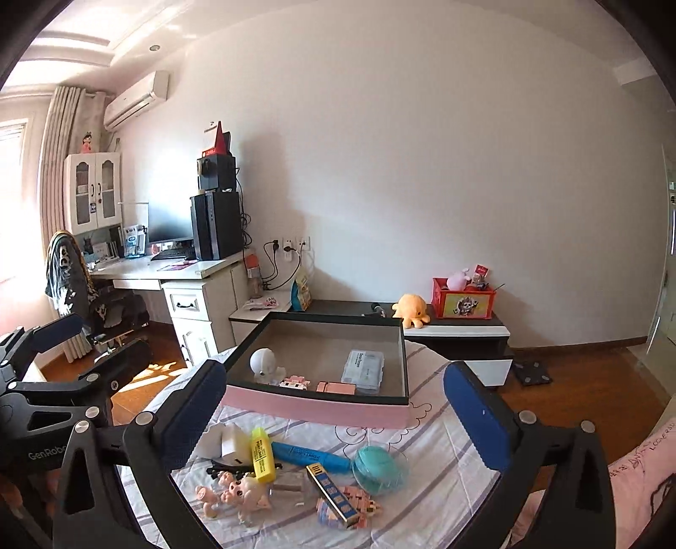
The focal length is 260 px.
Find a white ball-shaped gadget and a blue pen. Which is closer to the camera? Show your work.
White ball-shaped gadget: at (264, 362), depth: about 37.0 cm
Blue pen: at (292, 454), depth: about 26.9 cm
Compare the depths: 26.9 < 37.0
Closer to the camera: blue pen
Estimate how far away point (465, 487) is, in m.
0.202
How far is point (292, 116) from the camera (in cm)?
132.0
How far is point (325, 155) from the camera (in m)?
1.368
